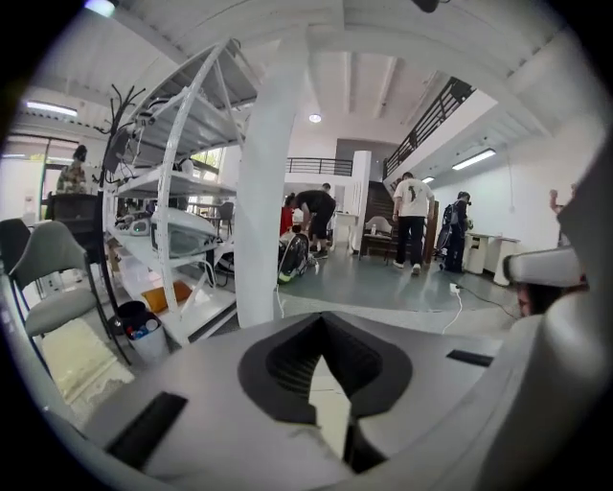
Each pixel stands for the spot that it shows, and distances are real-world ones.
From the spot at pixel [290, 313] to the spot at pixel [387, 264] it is 174.4 centimeters.
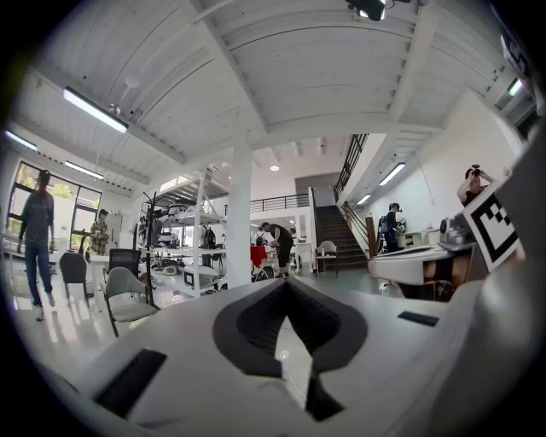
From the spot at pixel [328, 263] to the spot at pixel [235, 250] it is 249.9 centimeters.
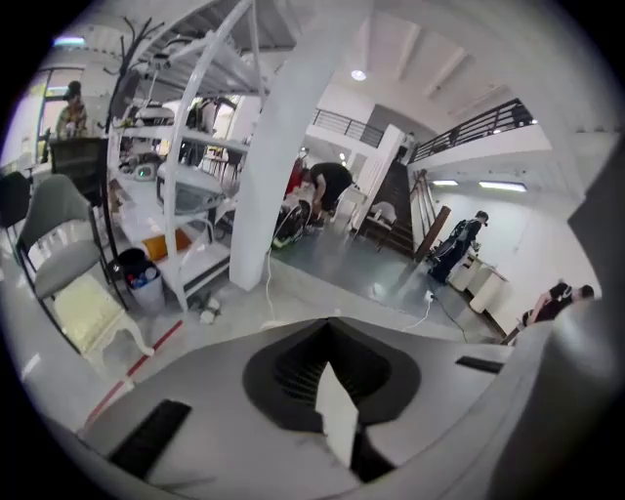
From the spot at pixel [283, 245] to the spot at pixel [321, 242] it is 59.1 centimeters.
